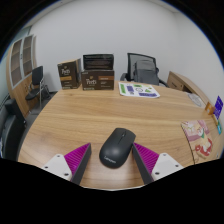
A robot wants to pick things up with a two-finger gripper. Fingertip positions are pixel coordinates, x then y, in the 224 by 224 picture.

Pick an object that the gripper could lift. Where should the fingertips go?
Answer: [[101, 140], [131, 153]]

